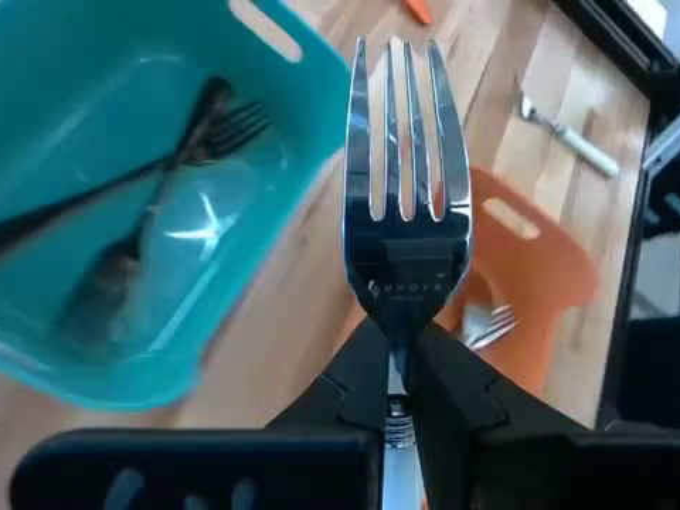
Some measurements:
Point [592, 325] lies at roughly 403 mm from the camera.
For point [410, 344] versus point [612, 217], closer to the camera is point [410, 344].
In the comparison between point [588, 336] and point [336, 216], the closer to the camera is point [336, 216].
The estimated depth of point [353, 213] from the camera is 86 mm.
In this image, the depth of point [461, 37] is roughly 412 mm.
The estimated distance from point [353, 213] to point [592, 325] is 396 mm.
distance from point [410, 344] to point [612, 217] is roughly 450 mm
